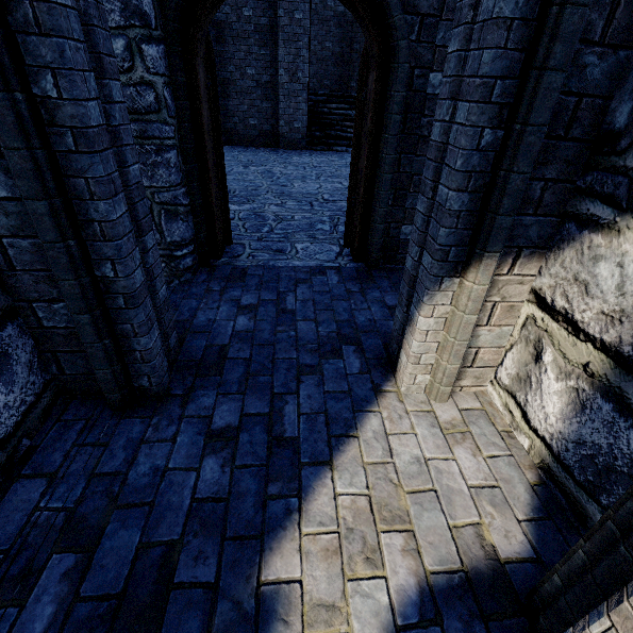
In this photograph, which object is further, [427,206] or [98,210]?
[427,206]

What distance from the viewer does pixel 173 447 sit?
2.04m

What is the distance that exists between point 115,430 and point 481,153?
2555 mm

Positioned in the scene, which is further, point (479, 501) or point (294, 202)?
point (294, 202)

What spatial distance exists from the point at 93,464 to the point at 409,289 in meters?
2.22

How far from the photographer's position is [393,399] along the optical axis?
7.94 feet

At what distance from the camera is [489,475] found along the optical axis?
1.95 metres

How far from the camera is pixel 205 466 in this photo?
1.94m

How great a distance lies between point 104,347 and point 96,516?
87 cm

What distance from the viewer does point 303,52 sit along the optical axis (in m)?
11.2

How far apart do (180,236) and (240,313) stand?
1.11 m

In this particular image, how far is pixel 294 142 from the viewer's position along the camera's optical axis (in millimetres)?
12632

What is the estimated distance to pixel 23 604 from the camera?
141 cm

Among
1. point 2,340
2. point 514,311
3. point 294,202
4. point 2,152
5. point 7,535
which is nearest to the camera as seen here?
point 2,152

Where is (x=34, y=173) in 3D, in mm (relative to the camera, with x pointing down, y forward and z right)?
(-596, 1459, -1177)

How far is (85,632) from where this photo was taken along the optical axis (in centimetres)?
134

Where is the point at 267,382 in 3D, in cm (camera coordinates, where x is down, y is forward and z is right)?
(49, 252, -36)

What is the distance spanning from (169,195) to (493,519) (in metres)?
3.61

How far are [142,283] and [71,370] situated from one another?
76 centimetres

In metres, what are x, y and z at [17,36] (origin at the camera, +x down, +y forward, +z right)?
(-1.04, 1.30, -1.11)

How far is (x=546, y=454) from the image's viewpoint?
1922mm

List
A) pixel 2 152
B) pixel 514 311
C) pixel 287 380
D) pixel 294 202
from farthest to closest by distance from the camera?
1. pixel 294 202
2. pixel 287 380
3. pixel 514 311
4. pixel 2 152

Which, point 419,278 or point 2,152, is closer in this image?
point 2,152
